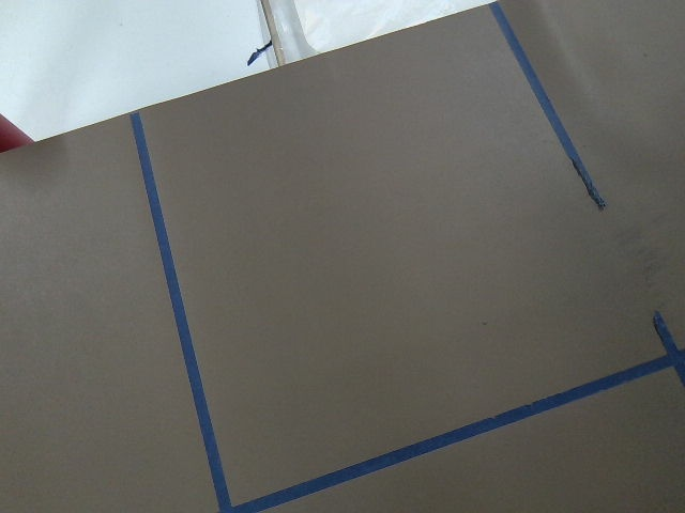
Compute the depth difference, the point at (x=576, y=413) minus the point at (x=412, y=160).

around -7.4 cm

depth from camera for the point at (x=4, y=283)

around 47.5 cm

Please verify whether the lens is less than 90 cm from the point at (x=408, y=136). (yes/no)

yes

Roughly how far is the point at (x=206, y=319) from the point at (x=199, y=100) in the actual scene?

around 23.2 cm

